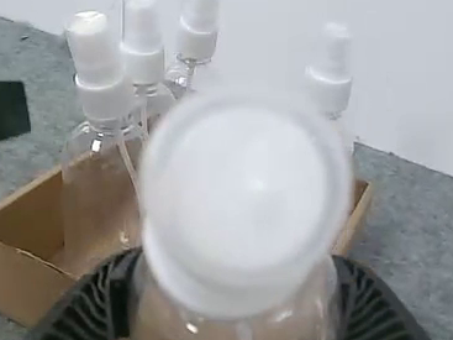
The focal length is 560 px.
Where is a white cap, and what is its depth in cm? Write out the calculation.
Position in the image: (196, 34)
Endpoints: (180, 18), (217, 21)
Size in pixels = √((217 - 180)² + (21 - 18)²) = 37 px
Real size ≈ 2.0 cm
Distance from the camera = focal length × real size / size in pixels = 560 × 2.0 / 37 = 30.3 cm
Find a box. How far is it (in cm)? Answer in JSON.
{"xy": [19, 234], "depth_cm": 27.9}
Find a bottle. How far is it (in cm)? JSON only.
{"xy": [214, 249], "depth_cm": 8.2}
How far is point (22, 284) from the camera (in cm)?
25.0
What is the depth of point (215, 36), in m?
0.310
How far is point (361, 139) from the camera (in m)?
0.481
